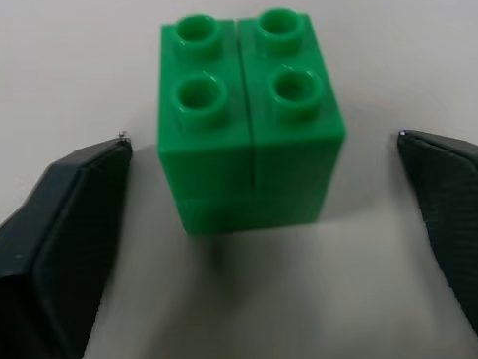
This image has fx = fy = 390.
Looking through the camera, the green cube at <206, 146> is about 66 millimetres away.
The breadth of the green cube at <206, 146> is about 16 millimetres.
